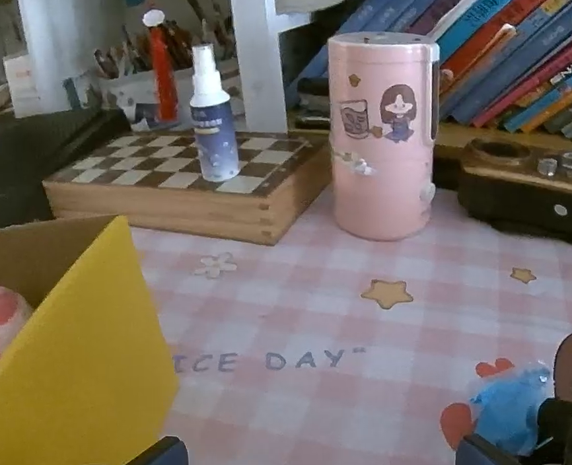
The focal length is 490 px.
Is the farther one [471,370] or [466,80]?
[466,80]

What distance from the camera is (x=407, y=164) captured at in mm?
368

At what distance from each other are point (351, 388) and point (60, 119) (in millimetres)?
580

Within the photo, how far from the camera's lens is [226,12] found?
2.354ft

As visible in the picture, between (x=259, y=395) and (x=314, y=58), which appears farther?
(x=314, y=58)

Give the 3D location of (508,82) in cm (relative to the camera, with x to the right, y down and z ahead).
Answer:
(23.3, -17.2, 48.1)

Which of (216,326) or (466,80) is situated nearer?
(216,326)

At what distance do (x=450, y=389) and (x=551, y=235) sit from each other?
0.668 feet

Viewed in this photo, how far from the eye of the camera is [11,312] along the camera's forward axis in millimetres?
240

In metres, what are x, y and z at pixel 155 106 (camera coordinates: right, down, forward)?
(-0.198, -0.197, 0.722)

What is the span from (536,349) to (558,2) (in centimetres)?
36.8

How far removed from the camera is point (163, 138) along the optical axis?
551mm

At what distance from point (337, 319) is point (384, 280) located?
0.054 meters

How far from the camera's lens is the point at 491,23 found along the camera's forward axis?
458mm

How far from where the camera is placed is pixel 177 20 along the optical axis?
2.437ft

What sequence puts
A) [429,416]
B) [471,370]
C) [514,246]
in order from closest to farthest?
[429,416], [471,370], [514,246]

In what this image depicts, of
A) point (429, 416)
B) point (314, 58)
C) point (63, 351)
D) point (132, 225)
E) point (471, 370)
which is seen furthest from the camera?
point (314, 58)

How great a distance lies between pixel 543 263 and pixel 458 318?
106 mm

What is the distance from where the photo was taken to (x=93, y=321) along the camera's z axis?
19.9 centimetres

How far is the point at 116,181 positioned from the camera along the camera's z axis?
45.9cm

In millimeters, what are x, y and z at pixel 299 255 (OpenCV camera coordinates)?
(11, 18, 393)

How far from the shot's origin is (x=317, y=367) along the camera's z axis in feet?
0.941

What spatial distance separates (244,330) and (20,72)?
701mm
